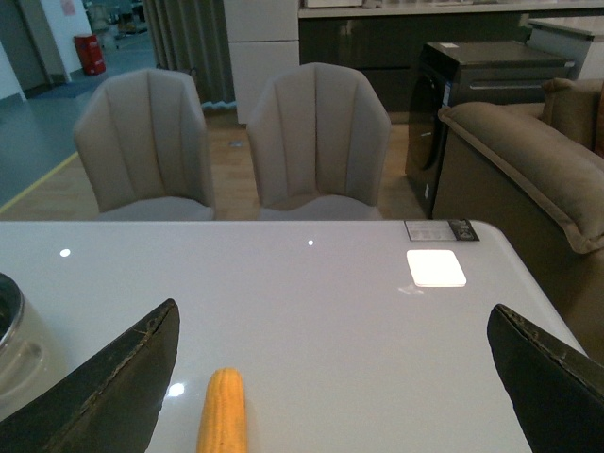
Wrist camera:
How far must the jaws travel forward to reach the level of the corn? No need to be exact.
0.15 metres
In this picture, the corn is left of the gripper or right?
left
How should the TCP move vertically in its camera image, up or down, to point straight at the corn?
down
